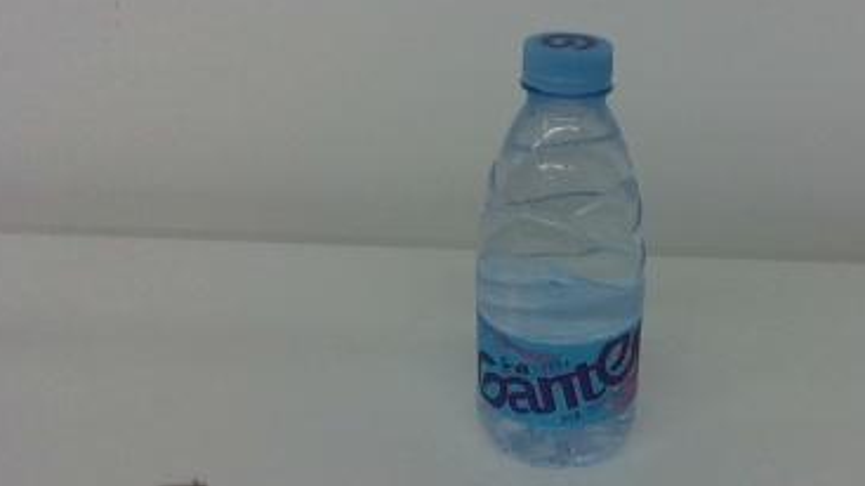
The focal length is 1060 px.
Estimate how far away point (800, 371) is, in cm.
52.0
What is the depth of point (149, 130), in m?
0.63
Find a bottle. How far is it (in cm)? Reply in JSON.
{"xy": [564, 241], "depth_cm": 38.8}
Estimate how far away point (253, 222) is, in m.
0.66
